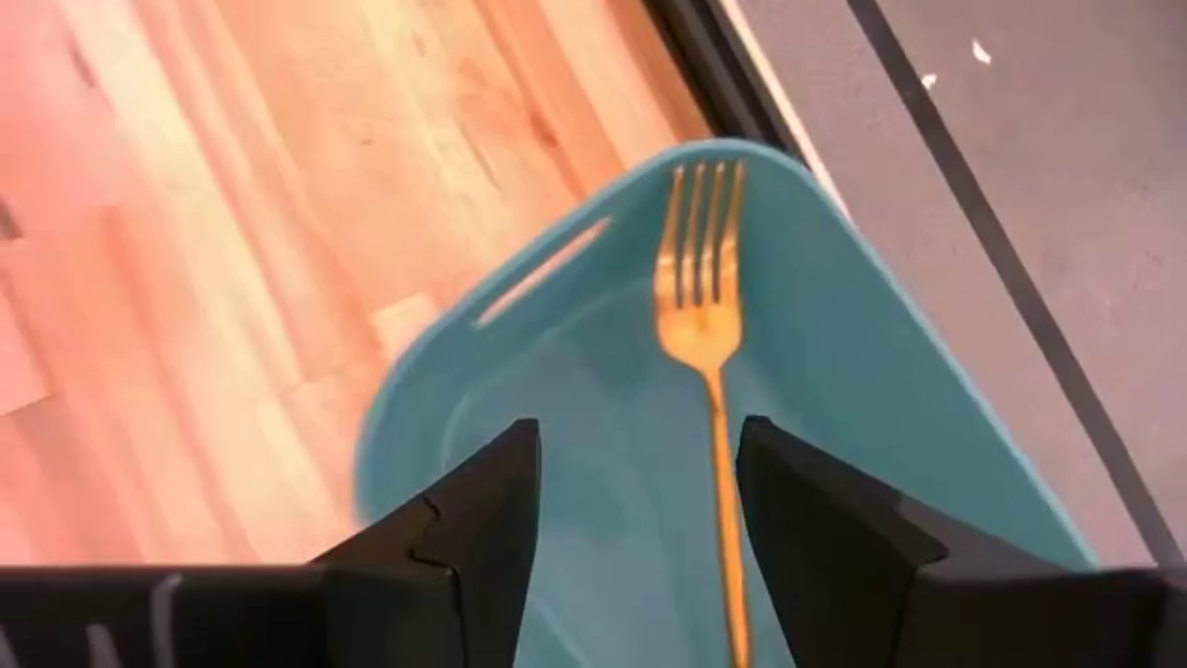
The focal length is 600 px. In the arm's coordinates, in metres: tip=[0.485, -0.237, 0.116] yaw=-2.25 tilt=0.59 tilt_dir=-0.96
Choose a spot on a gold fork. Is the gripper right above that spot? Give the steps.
Gold fork: pixel (698, 312)
Spot straight below the gripper: (561, 452)
Offset right in the picture ≈ 0.038 m
Offset up in the picture ≈ 0.044 m
Picture right, in the arm's axes = (cos(yaw), sin(yaw)) = (cos(-2.25), sin(-2.25)) = (-0.628, -0.778)
Picture up, in the arm's axes = (-sin(yaw), cos(yaw)) = (0.778, -0.628)
Move = offset right × picture right + offset up × picture up = 0.038 × (-0.628, -0.778) + 0.044 × (0.778, -0.628) = (0.010, -0.057) m
New position = tip + move = (0.485, -0.237) + (0.010, -0.057) = (0.495, -0.294) m
Length of the move = √(0.010² + (-0.057)²) = 0.058 m
Lined up (within 0.02 m)? 0.058 ≥ 0.02, so no
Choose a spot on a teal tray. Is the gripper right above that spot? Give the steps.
Teal tray: pixel (842, 368)
Spot straight below the gripper: (561, 452)
Offset right in the picture ≈ 0.094 m
Offset up in the picture ≈ 0.028 m
Picture right, in the arm's axes = (cos(yaw), sin(yaw)) = (cos(-2.25), sin(-2.25)) = (-0.628, -0.778)
Picture up, in the arm's axes = (-sin(yaw), cos(yaw)) = (0.778, -0.628)
Move = offset right × picture right + offset up × picture up = 0.094 × (-0.628, -0.778) + 0.028 × (0.778, -0.628) = (-0.037, -0.091) m
New position = tip + move = (0.485, -0.237) + (-0.037, -0.091) = (0.448, -0.328) m
Length of the move = √((-0.037)² + (-0.091)²) = 0.098 m
Lined up (within 0.02 m)? 0.098 ≥ 0.02, so no
